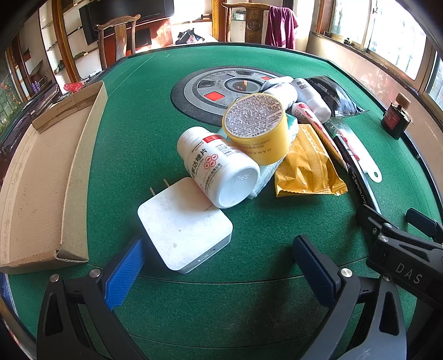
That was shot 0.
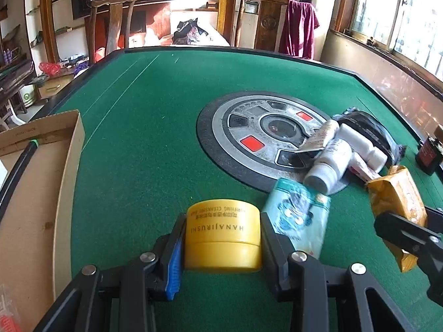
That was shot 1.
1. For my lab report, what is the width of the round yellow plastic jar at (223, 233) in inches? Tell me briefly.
Close to 1.4 in.
